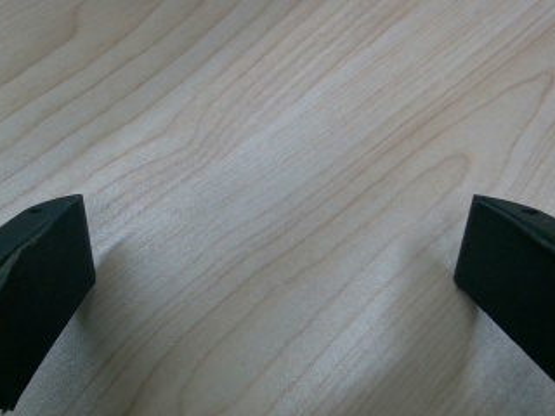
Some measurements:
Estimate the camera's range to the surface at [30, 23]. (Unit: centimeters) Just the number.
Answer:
15
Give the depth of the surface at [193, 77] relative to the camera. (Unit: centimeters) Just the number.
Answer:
15
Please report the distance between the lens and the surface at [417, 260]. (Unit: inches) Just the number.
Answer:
5
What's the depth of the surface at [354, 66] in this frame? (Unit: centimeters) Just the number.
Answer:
16
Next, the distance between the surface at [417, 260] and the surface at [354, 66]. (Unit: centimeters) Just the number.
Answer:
8
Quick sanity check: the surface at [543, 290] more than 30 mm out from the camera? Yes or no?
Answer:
yes
